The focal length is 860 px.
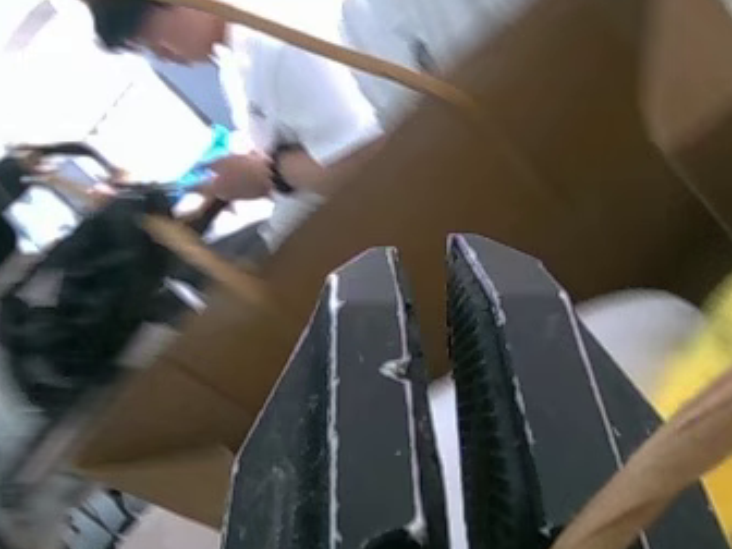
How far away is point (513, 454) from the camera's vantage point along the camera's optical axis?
6.5 centimetres

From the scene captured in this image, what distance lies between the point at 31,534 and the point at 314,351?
1.042 feet

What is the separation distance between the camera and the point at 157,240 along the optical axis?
266 mm

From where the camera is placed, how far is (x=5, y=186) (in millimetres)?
302

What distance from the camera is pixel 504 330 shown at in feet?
0.246

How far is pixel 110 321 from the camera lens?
0.920ft

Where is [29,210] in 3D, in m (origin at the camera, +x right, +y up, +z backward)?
(-0.130, 0.025, -0.329)

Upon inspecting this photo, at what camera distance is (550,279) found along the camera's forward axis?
82 mm

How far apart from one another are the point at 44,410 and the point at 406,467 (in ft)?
0.905

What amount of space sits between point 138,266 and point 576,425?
0.739ft

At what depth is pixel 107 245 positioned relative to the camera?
0.271 meters

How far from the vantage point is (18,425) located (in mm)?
324

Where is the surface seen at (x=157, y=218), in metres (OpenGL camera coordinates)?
(-0.064, 0.017, -0.262)

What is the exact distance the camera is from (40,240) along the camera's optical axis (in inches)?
12.89

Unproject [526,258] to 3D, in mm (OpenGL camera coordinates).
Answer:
(16, 2, -87)
